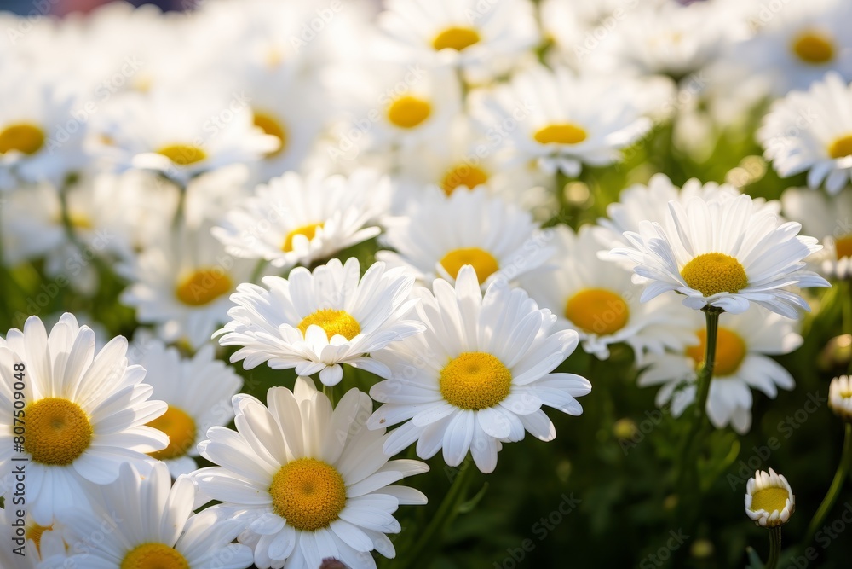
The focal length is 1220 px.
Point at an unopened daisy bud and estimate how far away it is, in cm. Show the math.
Position in the image: (769, 499)
Endpoints: (762, 471), (776, 526)
Span in the image = √((776 - 762)² + (526 - 471)²) = 57 px
Physical span ≈ 1.4 cm
Distance from the camera = focal length · physical span / span in the image = 1220 · 1.4 / 57 = 30.0 cm
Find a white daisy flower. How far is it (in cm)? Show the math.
Position in the image: (476, 374)
Endpoints: (369, 426), (573, 331)
Span in the image = √((573 - 369)² + (426 - 331)²) = 225 px
Physical span ≈ 5.5 cm
Distance from the camera = focal length · physical span / span in the image = 1220 · 5.5 / 225 = 29.8 cm
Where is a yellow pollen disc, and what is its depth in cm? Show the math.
Position in the image: (307, 494)
Endpoints: (272, 483), (345, 504)
Span in the image = √((345 - 272)² + (504 - 483)²) = 76 px
Physical span ≈ 1.8 cm
Distance from the camera = focal length · physical span / span in the image = 1220 · 1.8 / 76 = 28.9 cm
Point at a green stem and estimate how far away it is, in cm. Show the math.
Position in the image: (698, 414)
Endpoints: (681, 516), (715, 306)
Span in the image = √((715 - 681)² + (516 - 306)²) = 213 px
Physical span ≈ 5.7 cm
Distance from the camera = focal length · physical span / span in the image = 1220 · 5.7 / 213 = 32.6 cm
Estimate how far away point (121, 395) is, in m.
0.297
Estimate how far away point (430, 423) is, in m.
0.289
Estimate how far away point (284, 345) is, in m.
0.286
